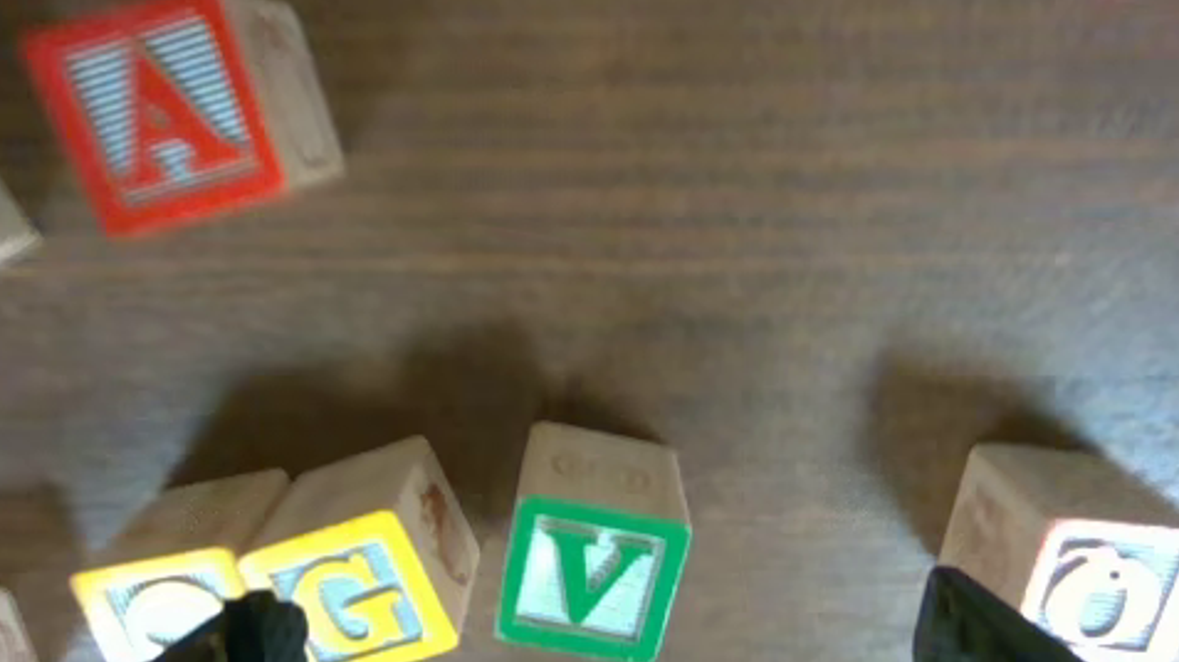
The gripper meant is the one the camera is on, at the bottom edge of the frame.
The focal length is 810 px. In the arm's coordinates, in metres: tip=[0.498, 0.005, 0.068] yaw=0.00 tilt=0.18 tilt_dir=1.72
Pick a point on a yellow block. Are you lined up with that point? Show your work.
Yellow block: pixel (347, 569)
Going straight down, the gripper lands at: (583, 445)
Offset right in the picture ≈ -0.042 m
Offset up in the picture ≈ -0.019 m
Picture right, in the arm's axes = (cos(yaw), sin(yaw)) = (cos(0.00), sin(0.00)) = (1.000, 0.000)
Picture up, in the arm's axes = (-sin(yaw), cos(yaw)) = (0.000, 1.000)
Move = offset right × picture right + offset up × picture up = -0.042 × (1.000, 0.000) + (-0.019) × (0.000, 1.000) = (-0.042, -0.019) m
Target = tip + move = (0.498, 0.005) + (-0.042, -0.019) = (0.456, -0.014) m
Distance to move = √((-0.042)² + (-0.019)²) = 0.046 m
Lined up (within 0.02 m)? 0.046 ≥ 0.02, so no
